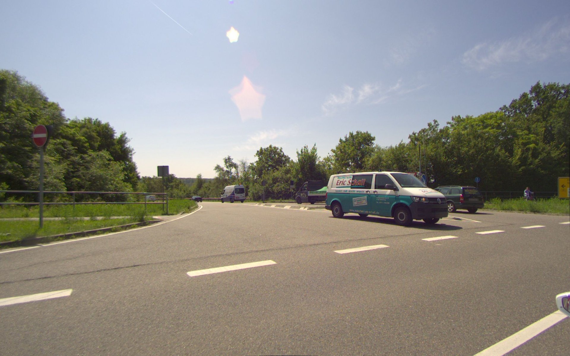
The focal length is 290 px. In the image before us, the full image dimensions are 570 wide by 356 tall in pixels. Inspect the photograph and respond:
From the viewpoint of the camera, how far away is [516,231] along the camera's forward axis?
8828 millimetres

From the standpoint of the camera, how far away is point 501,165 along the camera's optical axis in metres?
33.4

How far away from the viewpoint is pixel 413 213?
9.84m

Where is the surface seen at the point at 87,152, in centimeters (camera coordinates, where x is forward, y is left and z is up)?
(3221, 2204, 290)

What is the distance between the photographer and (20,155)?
800 inches

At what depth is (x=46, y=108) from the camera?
27.9 m

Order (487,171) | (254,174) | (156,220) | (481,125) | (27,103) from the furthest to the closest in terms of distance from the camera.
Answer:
1. (254,174)
2. (481,125)
3. (487,171)
4. (27,103)
5. (156,220)

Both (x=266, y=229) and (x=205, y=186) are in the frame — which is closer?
(x=266, y=229)

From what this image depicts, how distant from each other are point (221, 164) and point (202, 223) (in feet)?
206

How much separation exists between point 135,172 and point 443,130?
1684 inches

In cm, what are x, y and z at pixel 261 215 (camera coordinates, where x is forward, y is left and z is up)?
(1304, 117, -151)

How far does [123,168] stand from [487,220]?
40611 mm

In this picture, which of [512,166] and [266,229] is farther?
[512,166]

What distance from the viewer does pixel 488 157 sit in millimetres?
34116

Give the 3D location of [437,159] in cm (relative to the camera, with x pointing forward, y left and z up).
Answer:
(3440, -1770, 232)

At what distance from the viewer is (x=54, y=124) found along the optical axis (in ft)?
94.9

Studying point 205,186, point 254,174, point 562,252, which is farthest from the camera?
point 205,186

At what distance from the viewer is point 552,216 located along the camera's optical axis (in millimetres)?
13120

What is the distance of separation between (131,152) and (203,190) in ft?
124

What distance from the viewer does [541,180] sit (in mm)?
35403

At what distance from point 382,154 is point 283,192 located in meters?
14.6

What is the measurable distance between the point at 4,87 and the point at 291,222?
26653 mm

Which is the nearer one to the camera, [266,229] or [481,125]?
[266,229]
